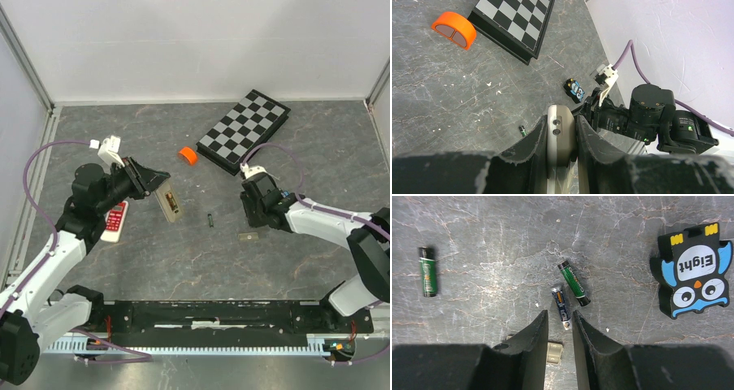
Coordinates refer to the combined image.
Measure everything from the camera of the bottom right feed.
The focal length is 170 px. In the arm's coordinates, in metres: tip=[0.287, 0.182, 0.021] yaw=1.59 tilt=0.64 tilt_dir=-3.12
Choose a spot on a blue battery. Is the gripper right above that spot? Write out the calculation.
Blue battery: pixel (561, 307)
Where the gripper would land: (560, 311)
Error right in the picture: about 0.001 m
Error up in the picture: about 0.004 m
Picture right, in the arm's axes = (cos(yaw), sin(yaw)) = (cos(1.59), sin(1.59)) = (-0.019, 1.000)
Picture up, in the arm's axes = (-sin(yaw), cos(yaw)) = (-1.000, -0.019)
Move = error right * picture right + error up * picture up = 0.001 * (-0.019, 1.000) + 0.004 * (-1.000, -0.019) = (-0.004, 0.001) m
New position = tip + move = (0.287, 0.182) + (-0.004, 0.001) = (0.283, 0.183) m
Length of the move = sqrt((-0.004)^2 + 0.001^2) = 0.004 m
Lined up (within 0.02 m)? 0.004 < 0.02, so yes
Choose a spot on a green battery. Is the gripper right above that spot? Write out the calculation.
Green battery: pixel (574, 283)
Where the gripper would land: (560, 311)
Error right in the picture: about 0.011 m
Error up in the picture: about 0.026 m
Picture right, in the arm's axes = (cos(yaw), sin(yaw)) = (cos(1.59), sin(1.59)) = (-0.019, 1.000)
Picture up, in the arm's axes = (-sin(yaw), cos(yaw)) = (-1.000, -0.019)
Move = error right * picture right + error up * picture up = 0.011 * (-0.019, 1.000) + 0.026 * (-1.000, -0.019) = (-0.026, 0.011) m
New position = tip + move = (0.287, 0.182) + (-0.026, 0.011) = (0.261, 0.193) m
Length of the move = sqrt((-0.026)^2 + 0.011^2) = 0.028 m
Lined up (within 0.02 m)? 0.028 >= 0.02, so no
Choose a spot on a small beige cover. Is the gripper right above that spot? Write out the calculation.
Small beige cover: pixel (553, 351)
Where the gripper would land: (560, 311)
Error right in the picture: about -0.007 m
Error up in the picture: about -0.046 m
Picture right, in the arm's axes = (cos(yaw), sin(yaw)) = (cos(1.59), sin(1.59)) = (-0.019, 1.000)
Picture up, in the arm's axes = (-sin(yaw), cos(yaw)) = (-1.000, -0.019)
Move = error right * picture right + error up * picture up = -0.007 * (-0.019, 1.000) + (-0.046) * (-1.000, -0.019) = (0.046, -0.006) m
New position = tip + move = (0.287, 0.182) + (0.046, -0.006) = (0.333, 0.176) m
Length of the move = sqrt(0.046^2 + (-0.006)^2) = 0.046 m
Lined up (within 0.02 m)? 0.046 >= 0.02, so no
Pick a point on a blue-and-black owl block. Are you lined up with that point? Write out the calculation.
Blue-and-black owl block: pixel (694, 273)
Where the gripper would land: (560, 311)
Error right in the picture: about 0.104 m
Error up in the picture: about 0.036 m
Picture right, in the arm's axes = (cos(yaw), sin(yaw)) = (cos(1.59), sin(1.59)) = (-0.019, 1.000)
Picture up, in the arm's axes = (-sin(yaw), cos(yaw)) = (-1.000, -0.019)
Move = error right * picture right + error up * picture up = 0.104 * (-0.019, 1.000) + 0.036 * (-1.000, -0.019) = (-0.038, 0.103) m
New position = tip + move = (0.287, 0.182) + (-0.038, 0.103) = (0.249, 0.285) m
Length of the move = sqrt((-0.038)^2 + 0.103^2) = 0.110 m
Lined up (within 0.02 m)? 0.110 >= 0.02, so no
